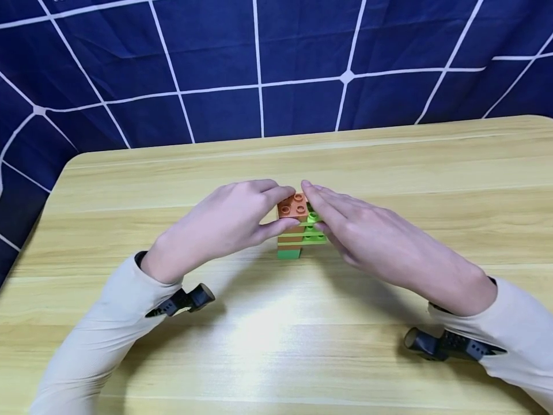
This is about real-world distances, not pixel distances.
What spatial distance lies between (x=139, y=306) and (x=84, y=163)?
1.598ft

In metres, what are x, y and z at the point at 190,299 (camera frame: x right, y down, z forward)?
(-0.093, 0.111, 0.280)

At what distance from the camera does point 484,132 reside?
58.1cm

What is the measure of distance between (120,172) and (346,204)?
0.474 meters

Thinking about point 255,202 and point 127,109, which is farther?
point 127,109

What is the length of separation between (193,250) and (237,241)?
1.61 inches

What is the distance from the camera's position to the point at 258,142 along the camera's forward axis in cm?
58.0

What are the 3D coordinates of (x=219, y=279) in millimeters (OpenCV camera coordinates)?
(-84, 119, 389)

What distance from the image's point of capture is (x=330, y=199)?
30.4 centimetres

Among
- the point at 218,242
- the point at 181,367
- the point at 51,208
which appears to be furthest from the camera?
the point at 51,208

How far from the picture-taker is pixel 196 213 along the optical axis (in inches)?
9.61

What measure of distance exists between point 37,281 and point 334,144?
604 millimetres

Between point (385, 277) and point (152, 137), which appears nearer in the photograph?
point (385, 277)

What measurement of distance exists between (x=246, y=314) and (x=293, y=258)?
112mm

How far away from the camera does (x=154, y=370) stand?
32.9 centimetres

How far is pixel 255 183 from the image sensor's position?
25.2 centimetres

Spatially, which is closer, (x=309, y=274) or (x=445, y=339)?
(x=445, y=339)

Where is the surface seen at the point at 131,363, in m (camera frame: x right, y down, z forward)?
(-0.190, 0.230, 0.329)

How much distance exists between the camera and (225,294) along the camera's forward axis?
38.2 centimetres

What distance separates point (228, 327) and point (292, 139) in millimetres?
421

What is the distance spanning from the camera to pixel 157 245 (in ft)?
0.787

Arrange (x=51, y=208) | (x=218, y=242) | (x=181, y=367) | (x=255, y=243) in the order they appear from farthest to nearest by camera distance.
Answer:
(x=51, y=208) → (x=181, y=367) → (x=255, y=243) → (x=218, y=242)

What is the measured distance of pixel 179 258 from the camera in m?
0.233
